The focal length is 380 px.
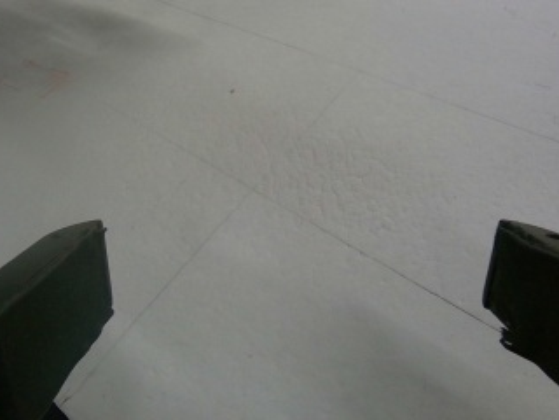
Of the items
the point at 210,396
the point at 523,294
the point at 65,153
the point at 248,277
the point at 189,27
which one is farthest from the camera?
the point at 189,27

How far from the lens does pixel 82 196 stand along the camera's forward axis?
6.99 inches

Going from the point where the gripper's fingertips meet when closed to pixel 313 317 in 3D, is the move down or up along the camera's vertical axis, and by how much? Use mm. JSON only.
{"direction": "down", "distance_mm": 33}

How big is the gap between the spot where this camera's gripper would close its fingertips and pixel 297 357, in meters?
0.05

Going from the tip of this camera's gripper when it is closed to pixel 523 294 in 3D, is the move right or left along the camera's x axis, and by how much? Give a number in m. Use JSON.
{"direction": "right", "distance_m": 0.047}

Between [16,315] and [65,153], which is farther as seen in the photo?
[65,153]

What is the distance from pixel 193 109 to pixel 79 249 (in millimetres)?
143

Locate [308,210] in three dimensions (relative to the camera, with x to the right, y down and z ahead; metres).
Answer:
(0.012, 0.000, 0.164)

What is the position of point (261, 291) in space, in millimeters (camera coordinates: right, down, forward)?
(-7, 31, 147)

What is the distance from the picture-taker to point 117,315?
146mm

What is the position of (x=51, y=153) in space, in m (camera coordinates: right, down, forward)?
(-0.121, -0.030, 0.194)

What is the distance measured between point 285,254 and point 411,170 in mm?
68

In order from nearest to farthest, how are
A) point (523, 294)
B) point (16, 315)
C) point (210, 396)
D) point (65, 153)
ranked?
point (16, 315) → point (523, 294) → point (210, 396) → point (65, 153)

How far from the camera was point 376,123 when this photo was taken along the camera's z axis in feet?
0.61

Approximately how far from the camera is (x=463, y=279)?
0.471 feet

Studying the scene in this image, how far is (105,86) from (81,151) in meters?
0.05

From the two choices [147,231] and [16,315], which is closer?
[16,315]

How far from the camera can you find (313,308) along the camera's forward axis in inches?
5.59

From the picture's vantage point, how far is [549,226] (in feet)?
0.50

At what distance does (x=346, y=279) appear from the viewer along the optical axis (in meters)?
0.15

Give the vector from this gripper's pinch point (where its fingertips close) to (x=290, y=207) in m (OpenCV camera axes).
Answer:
(0.001, -0.008, 0.053)

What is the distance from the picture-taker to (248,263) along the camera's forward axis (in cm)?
15.3

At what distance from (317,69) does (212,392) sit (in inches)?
6.63

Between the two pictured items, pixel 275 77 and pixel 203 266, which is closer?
pixel 203 266

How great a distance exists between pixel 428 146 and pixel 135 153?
14.2 centimetres

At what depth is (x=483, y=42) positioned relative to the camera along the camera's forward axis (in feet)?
0.69

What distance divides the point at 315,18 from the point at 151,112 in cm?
11.8
